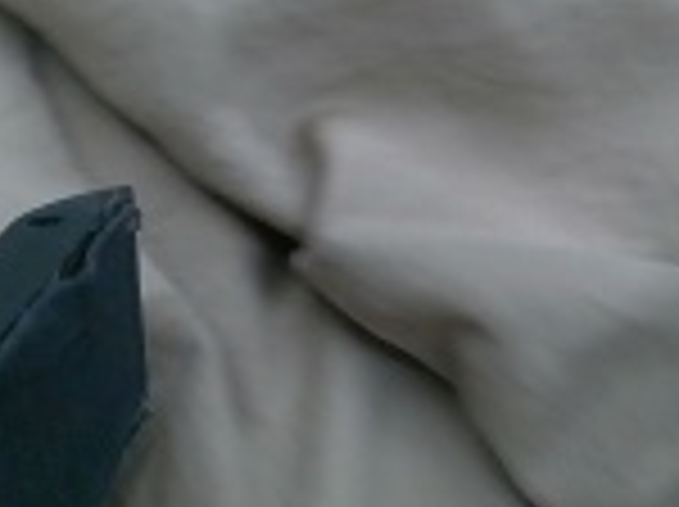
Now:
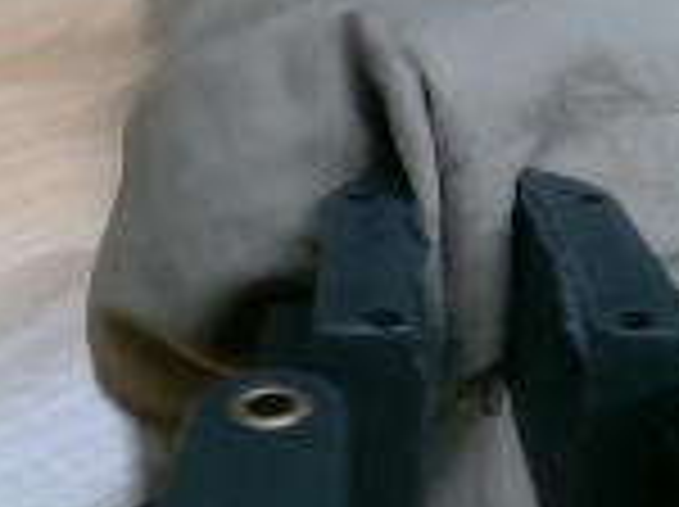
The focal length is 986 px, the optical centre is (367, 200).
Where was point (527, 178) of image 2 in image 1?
moved
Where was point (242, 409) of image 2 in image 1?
on the gripper
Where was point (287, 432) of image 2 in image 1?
on the gripper
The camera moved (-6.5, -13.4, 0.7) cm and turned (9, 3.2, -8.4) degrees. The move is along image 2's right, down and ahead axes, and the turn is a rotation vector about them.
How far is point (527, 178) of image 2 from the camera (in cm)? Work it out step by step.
Same point in image 1: it moved, so can't triangulate
Depth ≈ 12.0 cm
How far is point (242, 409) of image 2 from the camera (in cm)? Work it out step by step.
Same point in image 1: it moves with the camera, so can't triangulate
Depth ≈ 7.2 cm
